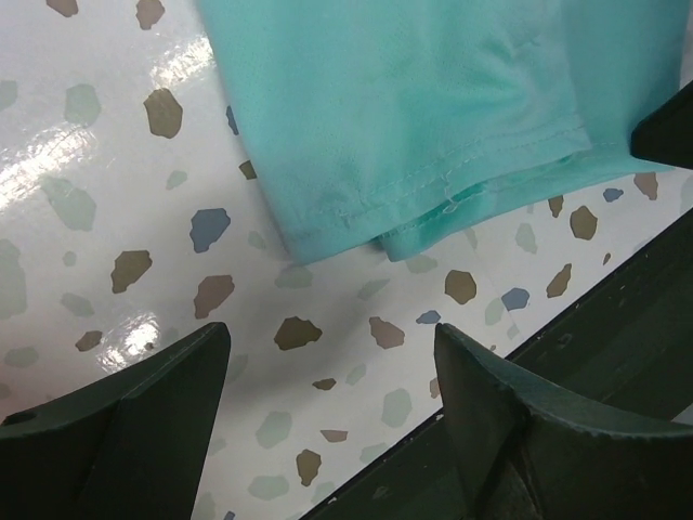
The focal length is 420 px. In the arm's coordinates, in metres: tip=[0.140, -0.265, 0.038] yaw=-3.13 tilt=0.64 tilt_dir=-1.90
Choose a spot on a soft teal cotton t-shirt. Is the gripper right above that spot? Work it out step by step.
Soft teal cotton t-shirt: pixel (401, 124)
Spot straight below the gripper: (314, 303)
Offset right in the picture ≈ 0.031 m
Offset up in the picture ≈ 0.073 m
Picture right, in the arm's axes = (cos(yaw), sin(yaw)) = (cos(-3.13), sin(-3.13)) = (-1.000, -0.012)
Picture up, in the arm's axes = (-sin(yaw), cos(yaw)) = (0.012, -1.000)
Move = offset right · picture right + offset up · picture up = 0.031 · (-1.000, -0.012) + 0.073 · (0.012, -1.000) = (-0.030, -0.073) m
Target = tip + move = (0.140, -0.265) + (-0.030, -0.073) = (0.110, -0.338) m
Distance to move = √((-0.030)² + (-0.073)²) = 0.079 m
Lined up (within 0.02 m)? 0.079 ≥ 0.02, so no
